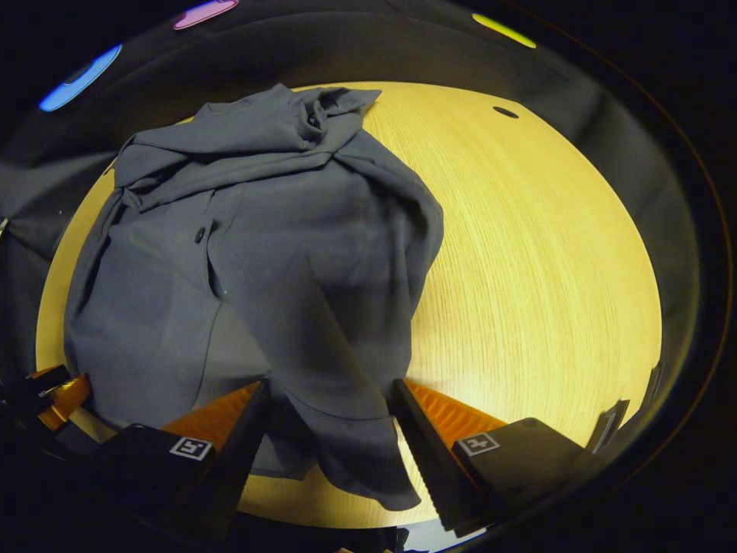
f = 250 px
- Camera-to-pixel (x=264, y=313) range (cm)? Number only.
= 13.3
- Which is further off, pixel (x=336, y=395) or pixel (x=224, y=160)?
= pixel (x=224, y=160)
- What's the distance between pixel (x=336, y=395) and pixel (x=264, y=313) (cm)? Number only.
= 6.8
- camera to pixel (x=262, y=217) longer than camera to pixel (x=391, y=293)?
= yes
